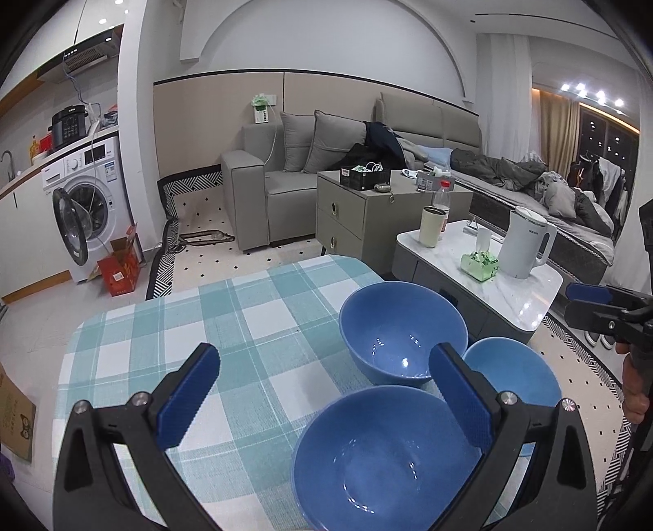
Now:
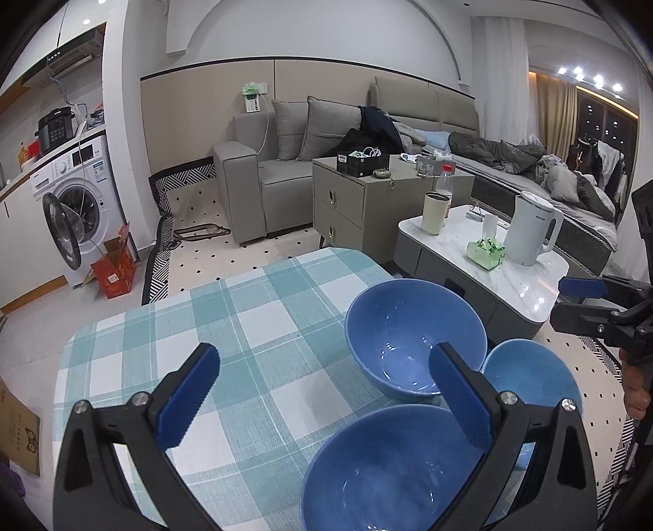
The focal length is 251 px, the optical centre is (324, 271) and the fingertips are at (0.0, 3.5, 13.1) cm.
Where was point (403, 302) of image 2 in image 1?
[394, 302]
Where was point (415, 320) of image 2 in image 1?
[406, 320]
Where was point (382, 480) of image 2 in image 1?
[368, 457]
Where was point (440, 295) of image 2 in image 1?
[428, 297]
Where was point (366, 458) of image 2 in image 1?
[351, 436]
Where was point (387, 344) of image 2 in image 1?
[378, 339]
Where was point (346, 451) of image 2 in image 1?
[332, 428]
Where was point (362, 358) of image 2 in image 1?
[355, 349]
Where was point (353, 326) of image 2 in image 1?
[347, 321]
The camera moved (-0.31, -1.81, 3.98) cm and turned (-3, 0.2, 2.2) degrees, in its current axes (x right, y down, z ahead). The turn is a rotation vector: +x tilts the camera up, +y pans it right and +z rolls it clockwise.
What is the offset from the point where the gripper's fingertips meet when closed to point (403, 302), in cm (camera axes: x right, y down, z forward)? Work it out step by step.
In image 1: (394, 302)
Lens distortion: small
With the camera's turn undone = (394, 302) rotated by (3, -0.2, -2.2) degrees = (394, 286)
Disparity in y = 286 − 302 = -16 px
Pixels from centre = 286 − 271 = 15 px
Depth = (focal length × move down − pixels from centre × move ahead) ÷ disparity = (251 × (-1.81) − 15 × 3.98) ÷ (-16) = (-454.31 − 59.7) ÷ (-16) = -514.01 ÷ (-16) = 32.1 cm
Right of the camera ≈ 10.5 cm
Down from the camera ≈ 4.1 cm
From the fingertips = (right, down, depth) − fingertips = (10.5, 4.1, 32.1) − (0.0, 3.5, 13.1) = (10.5, 0.6, 19.0) cm
Is that point where the fingertips would close? no
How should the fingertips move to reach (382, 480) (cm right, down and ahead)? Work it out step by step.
In image 1: (368, 457)
Lens distortion: too large to triangulate
Depth by eye ≈ 17.8 cm
Right of the camera ≈ 5.7 cm
Down from the camera ≈ 20.5 cm
From the fingertips = (right, down, depth) − fingertips = (5.7, 20.5, 17.8) − (0.0, 3.5, 13.1) = (5.7, 17.0, 4.7) cm
Is that point where the fingertips would close? no
